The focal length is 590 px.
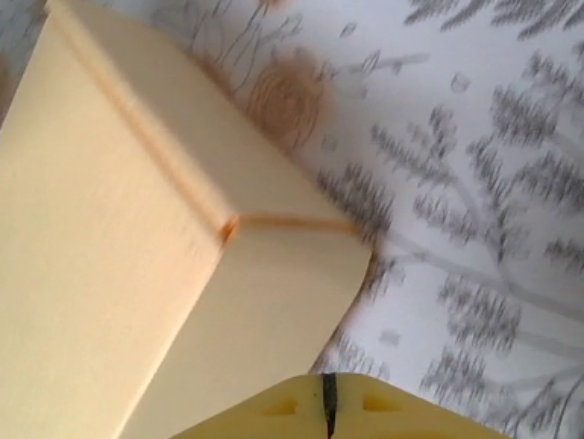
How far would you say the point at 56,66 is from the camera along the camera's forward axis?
6.23 inches

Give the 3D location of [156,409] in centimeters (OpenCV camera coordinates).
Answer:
(-2.9, 4.0, 13.1)

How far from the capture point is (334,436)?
72 millimetres

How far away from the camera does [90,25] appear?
15.5cm

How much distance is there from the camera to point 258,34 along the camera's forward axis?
0.172 m

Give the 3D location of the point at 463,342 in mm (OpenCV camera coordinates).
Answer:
(37, 26, 127)

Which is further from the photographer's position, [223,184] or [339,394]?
[223,184]

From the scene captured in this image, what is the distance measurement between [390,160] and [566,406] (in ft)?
0.210

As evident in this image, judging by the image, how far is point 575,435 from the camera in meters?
0.112

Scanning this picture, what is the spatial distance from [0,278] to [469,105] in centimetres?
13.7

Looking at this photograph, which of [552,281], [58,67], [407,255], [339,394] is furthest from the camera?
[58,67]

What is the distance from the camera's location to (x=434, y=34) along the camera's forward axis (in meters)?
0.135

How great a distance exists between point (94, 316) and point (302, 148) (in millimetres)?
66

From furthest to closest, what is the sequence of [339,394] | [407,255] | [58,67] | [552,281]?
[58,67], [407,255], [552,281], [339,394]

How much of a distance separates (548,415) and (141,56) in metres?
0.129

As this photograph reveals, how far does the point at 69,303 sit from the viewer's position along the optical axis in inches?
5.79

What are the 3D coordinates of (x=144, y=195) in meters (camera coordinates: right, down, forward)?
(-0.031, -0.005, 0.127)

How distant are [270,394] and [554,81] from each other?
83mm

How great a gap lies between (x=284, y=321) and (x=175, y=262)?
0.097 ft

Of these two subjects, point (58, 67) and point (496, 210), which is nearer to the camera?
point (496, 210)

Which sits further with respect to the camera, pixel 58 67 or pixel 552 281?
pixel 58 67

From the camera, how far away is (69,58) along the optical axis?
15.4cm

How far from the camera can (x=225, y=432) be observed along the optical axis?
7.4cm
